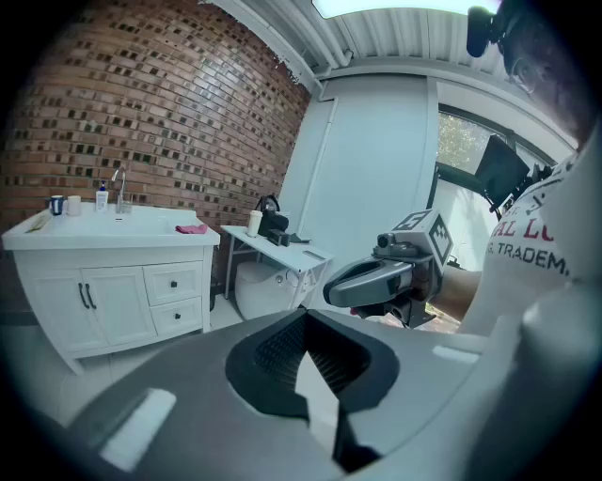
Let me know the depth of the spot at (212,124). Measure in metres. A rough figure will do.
Around 0.82 metres.

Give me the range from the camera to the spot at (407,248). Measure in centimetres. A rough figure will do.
That's 16 centimetres.

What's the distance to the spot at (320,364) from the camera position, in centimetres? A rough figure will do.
That's 8 centimetres.

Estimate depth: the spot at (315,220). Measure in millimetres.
Somewhere near 1410 millimetres.

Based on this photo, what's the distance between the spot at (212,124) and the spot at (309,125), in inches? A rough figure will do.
The distance is about 47 inches.

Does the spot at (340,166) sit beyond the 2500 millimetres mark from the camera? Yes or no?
No

